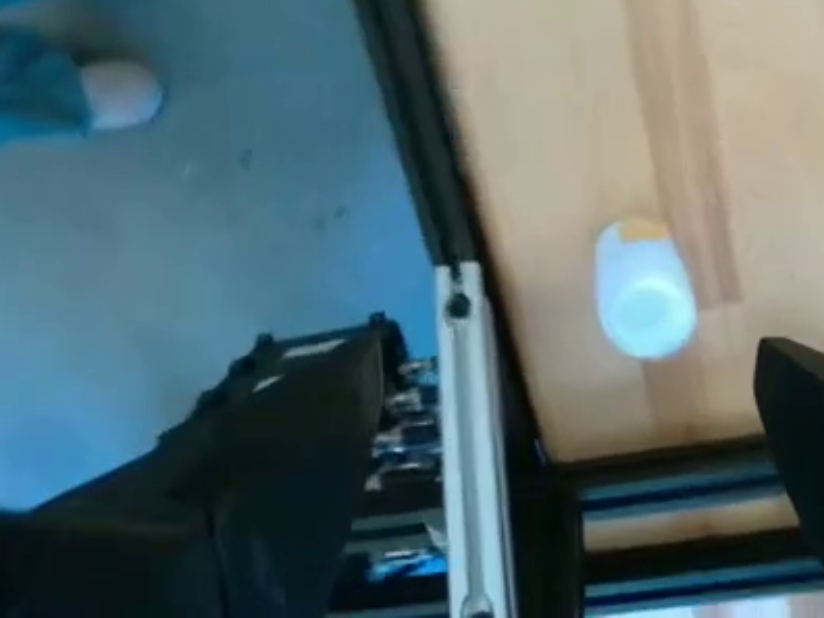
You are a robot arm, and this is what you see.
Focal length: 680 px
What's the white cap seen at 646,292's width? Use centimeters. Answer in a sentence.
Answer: My estimate is 3 centimetres.
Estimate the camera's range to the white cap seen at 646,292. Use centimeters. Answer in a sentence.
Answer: It's roughly 22 centimetres from the lens.
